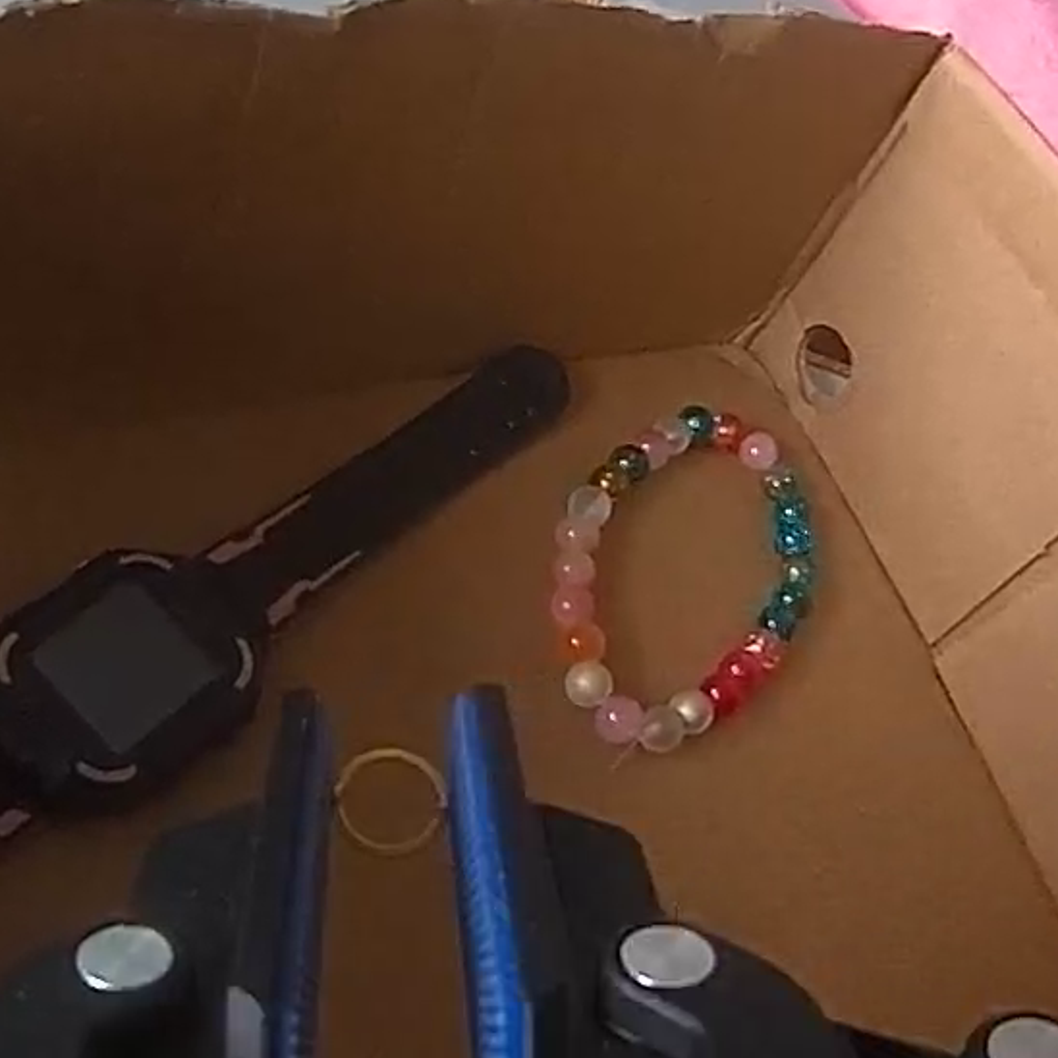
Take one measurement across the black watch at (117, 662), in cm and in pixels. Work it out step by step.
True span ≈ 4.1 cm
Endpoints: (61, 582), (188, 764)
Span in pixels = √((188 − 61)² + (764 − 582)²) = 222 px
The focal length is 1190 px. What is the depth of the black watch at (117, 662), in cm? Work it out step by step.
Depth = focal length × true span ÷ span in pixels = 1190 × 4.1 ÷ 222 = 22.0 cm
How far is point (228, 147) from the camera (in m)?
0.202
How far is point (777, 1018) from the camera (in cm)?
7.1
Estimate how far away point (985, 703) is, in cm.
26.6
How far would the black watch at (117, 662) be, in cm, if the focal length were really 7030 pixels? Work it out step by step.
Depth = focal length × true span ÷ span in pixels = 7030 × 4.1 ÷ 222 = 129.8 cm
